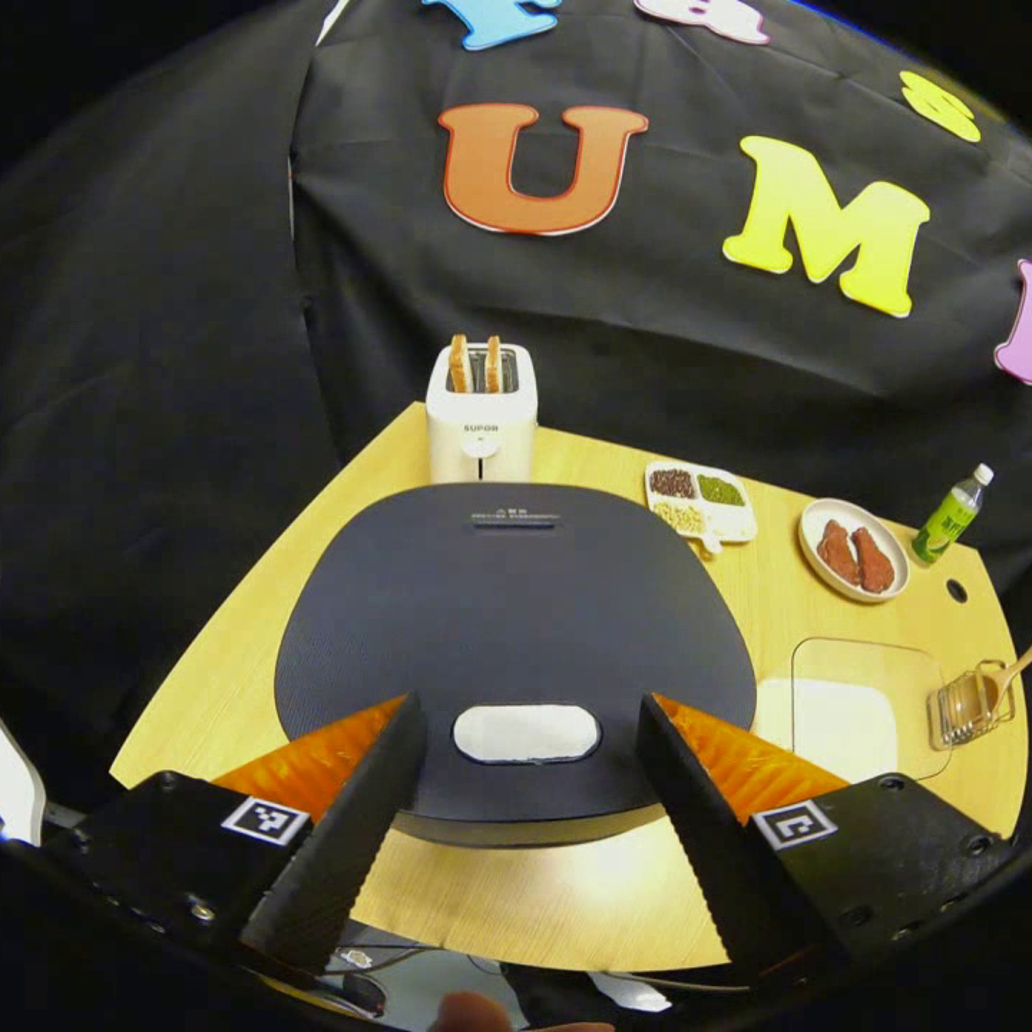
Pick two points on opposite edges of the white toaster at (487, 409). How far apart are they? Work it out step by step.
Real size ≈ 11.0 cm
Opposite edges: (426, 409), (538, 409)
Size in the image = 538 - 426 = 112 px
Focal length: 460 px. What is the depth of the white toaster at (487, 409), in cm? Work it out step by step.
Distance from the camera = focal length * real size / size in the image = 460 * 11.0 / 112 = 45.2 cm
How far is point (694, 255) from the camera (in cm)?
53.3
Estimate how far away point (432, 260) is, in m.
0.585
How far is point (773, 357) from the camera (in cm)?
61.4
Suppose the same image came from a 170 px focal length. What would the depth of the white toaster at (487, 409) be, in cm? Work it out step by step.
Distance from the camera = focal length * real size / size in the image = 170 * 11.0 / 112 = 16.7 cm
